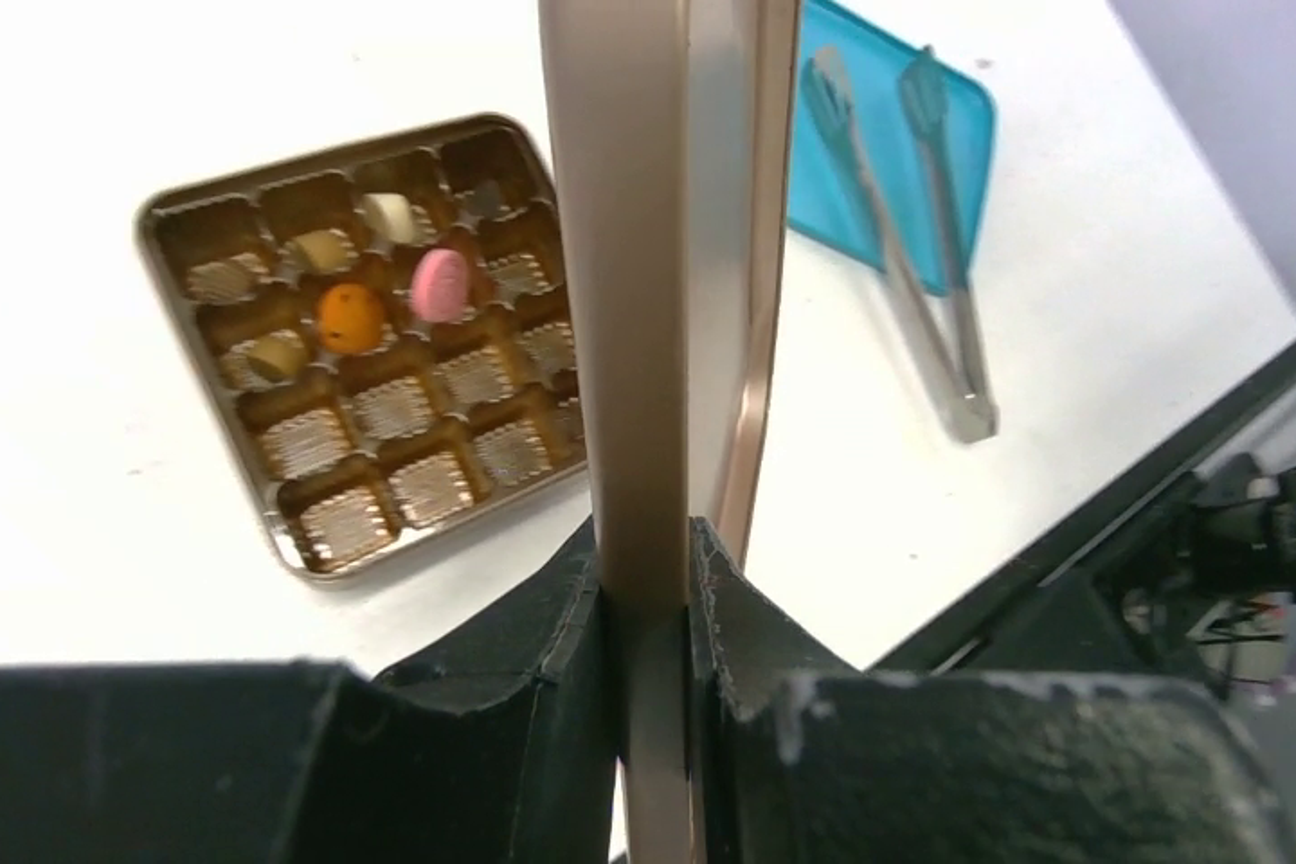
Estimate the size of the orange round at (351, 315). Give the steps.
Physical size ~ 3.4 cm
Endpoints: (351, 283), (351, 353)
Size in pixels = 353 - 283 = 70 px
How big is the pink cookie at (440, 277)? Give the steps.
Physical size ~ 3.5 cm
Endpoints: (440, 249), (440, 321)
Size in pixels = 321 - 249 = 72 px
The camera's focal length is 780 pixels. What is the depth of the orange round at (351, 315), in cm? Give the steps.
Distance = focal length * physical size / size in pixels = 780 * 3.4 / 70 = 37.9 cm
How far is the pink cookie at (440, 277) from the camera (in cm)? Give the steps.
Distance = focal length * physical size / size in pixels = 780 * 3.5 / 72 = 37.9 cm
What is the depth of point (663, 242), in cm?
6.9
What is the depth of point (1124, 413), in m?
0.563
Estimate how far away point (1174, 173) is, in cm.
64.8
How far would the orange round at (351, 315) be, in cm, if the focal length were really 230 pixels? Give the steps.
Distance = focal length * physical size / size in pixels = 230 * 3.4 / 70 = 11.2 cm
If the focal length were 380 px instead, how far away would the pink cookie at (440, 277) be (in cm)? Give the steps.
Distance = focal length * physical size / size in pixels = 380 * 3.5 / 72 = 18.5 cm
